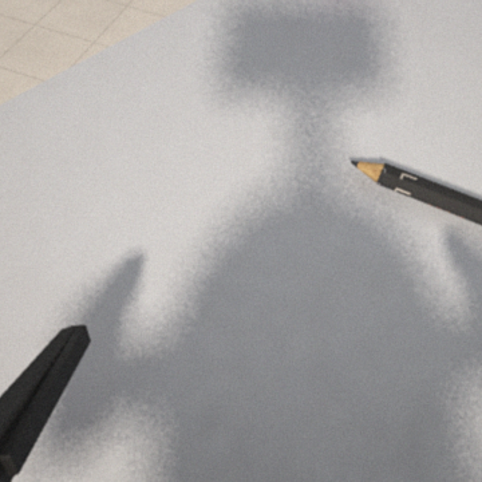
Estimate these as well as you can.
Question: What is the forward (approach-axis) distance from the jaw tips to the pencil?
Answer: 6.5 cm

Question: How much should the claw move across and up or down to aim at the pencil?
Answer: right: 6.5 cm / up: 0.1 cm

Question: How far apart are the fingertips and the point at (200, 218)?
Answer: 7.0 cm

